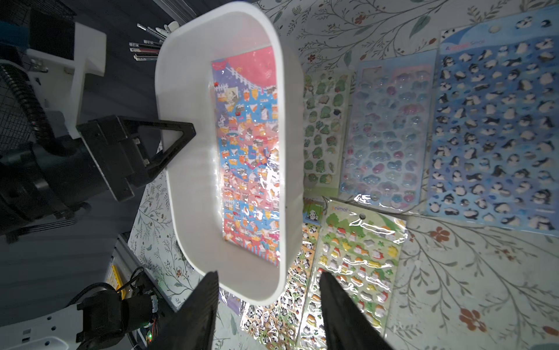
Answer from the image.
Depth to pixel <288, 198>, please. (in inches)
6.1
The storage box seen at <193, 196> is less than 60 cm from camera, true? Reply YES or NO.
YES
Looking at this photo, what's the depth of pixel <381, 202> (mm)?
254
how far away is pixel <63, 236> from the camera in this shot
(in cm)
55.0
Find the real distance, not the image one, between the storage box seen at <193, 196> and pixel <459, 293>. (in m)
0.310
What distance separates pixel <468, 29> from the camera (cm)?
23.9
